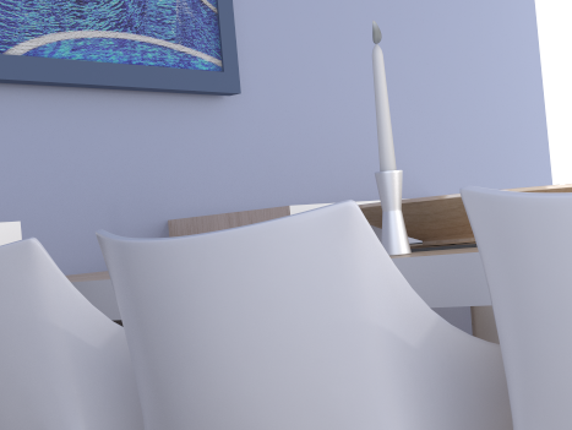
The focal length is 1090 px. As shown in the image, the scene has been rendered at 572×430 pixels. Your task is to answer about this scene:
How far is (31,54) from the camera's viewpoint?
2.71 metres

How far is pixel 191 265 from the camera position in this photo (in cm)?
125

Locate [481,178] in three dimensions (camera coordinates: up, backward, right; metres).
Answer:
(0.15, -4.25, 0.77)

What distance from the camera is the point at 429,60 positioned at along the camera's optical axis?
13.3 ft

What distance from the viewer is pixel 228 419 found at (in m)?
1.27

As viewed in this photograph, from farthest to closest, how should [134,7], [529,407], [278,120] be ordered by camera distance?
[278,120], [134,7], [529,407]

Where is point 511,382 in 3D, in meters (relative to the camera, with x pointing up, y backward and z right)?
(-0.17, -1.06, 0.22)

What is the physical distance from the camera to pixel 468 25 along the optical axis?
168 inches

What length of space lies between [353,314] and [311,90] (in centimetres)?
243

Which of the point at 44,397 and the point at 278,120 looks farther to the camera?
the point at 278,120

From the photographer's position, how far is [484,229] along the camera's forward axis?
3.39ft

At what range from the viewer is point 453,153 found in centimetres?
412

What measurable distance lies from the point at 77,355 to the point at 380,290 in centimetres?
58

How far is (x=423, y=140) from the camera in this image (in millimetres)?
3979

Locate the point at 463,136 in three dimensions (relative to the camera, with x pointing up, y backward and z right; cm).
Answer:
(31, -418, 69)

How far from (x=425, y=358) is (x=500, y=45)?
11.2ft

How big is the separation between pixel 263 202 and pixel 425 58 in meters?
1.06

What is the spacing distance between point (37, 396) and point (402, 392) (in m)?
0.62

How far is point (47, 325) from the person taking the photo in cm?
157

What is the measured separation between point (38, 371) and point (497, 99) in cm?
313

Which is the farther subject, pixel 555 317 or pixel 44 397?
pixel 44 397

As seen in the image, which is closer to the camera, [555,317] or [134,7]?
[555,317]

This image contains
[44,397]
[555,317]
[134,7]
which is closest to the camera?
[555,317]
